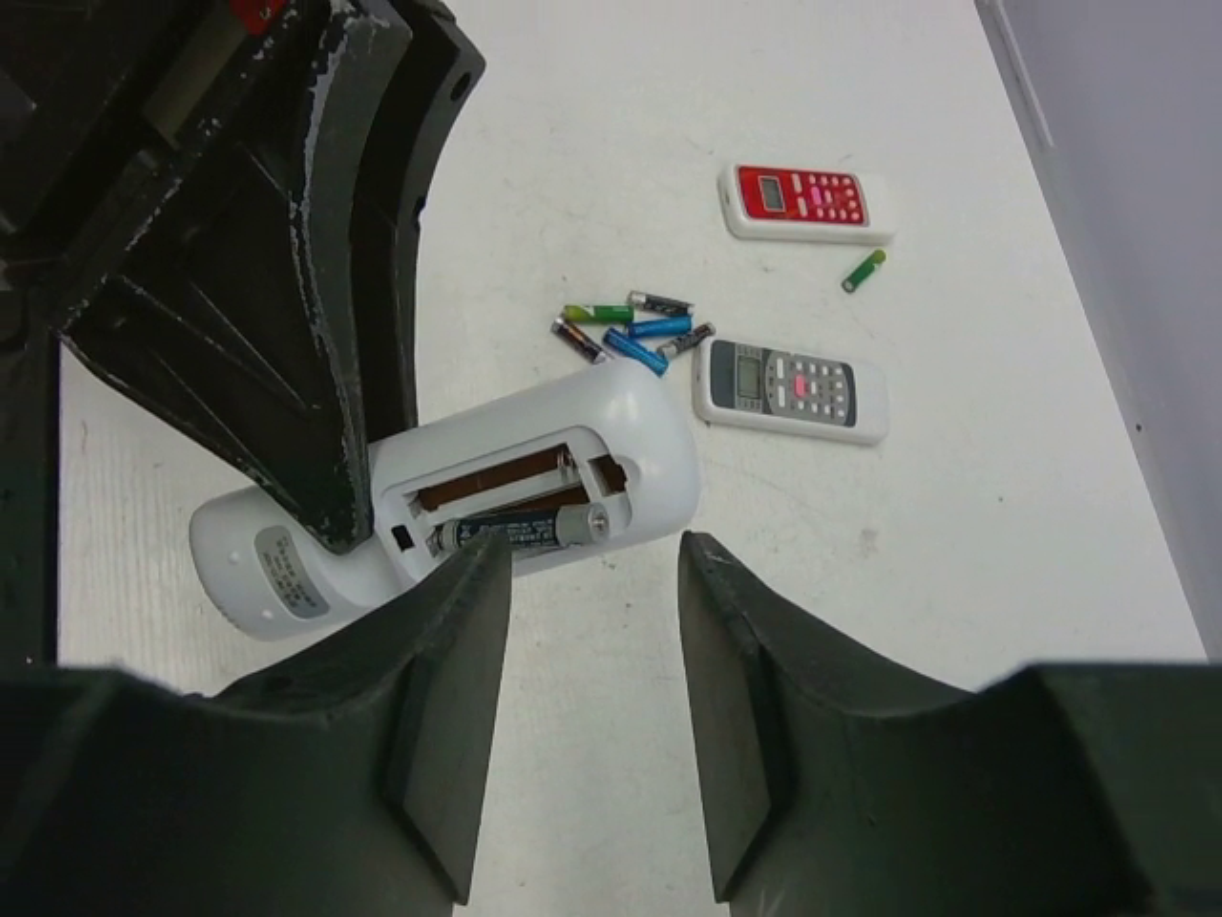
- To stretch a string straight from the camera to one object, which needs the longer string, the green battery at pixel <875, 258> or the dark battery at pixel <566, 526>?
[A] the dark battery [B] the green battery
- [B] the green battery
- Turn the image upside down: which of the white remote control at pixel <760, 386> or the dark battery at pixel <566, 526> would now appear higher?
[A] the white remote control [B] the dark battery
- [B] the dark battery
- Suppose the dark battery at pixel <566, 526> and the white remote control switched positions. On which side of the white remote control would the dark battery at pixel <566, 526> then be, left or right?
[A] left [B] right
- [B] right
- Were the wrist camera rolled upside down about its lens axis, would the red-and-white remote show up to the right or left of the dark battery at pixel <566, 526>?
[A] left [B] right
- [A] left
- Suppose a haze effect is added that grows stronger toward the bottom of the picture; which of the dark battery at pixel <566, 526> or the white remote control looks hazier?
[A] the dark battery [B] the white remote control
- [A] the dark battery
